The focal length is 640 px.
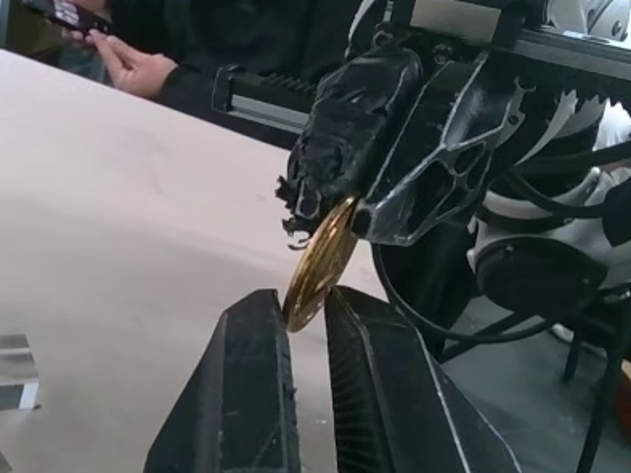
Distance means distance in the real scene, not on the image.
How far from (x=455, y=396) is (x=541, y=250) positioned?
0.273 m

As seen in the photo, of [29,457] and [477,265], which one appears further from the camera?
[477,265]

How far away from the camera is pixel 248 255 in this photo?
1.481ft

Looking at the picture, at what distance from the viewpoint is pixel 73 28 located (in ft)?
3.055

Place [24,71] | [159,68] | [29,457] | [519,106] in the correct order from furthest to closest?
1. [159,68]
2. [24,71]
3. [29,457]
4. [519,106]

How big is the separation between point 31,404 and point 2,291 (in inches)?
3.19

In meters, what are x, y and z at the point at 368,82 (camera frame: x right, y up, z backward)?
(0.010, 0.030, -0.129)

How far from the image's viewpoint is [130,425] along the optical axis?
10.73 inches

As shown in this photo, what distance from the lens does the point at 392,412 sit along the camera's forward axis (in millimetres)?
66

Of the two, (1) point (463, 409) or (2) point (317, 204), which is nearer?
(1) point (463, 409)

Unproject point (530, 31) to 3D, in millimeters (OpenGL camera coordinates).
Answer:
(46, 44, -145)

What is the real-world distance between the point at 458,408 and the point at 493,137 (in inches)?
3.34

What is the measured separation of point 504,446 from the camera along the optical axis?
0.066m

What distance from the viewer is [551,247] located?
0.324 meters

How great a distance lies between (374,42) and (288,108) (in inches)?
1.46

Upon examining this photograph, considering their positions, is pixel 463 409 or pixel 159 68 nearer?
pixel 463 409

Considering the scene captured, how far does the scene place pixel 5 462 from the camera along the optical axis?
0.685 feet

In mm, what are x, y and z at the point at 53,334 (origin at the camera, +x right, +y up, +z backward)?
(-129, -48, -301)

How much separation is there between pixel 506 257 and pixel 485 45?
201 millimetres

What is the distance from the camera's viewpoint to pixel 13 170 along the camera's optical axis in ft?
1.363

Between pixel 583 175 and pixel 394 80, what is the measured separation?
0.590 ft

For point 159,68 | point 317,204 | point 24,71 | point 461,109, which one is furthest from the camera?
point 159,68

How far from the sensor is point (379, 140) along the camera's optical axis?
0.115 meters
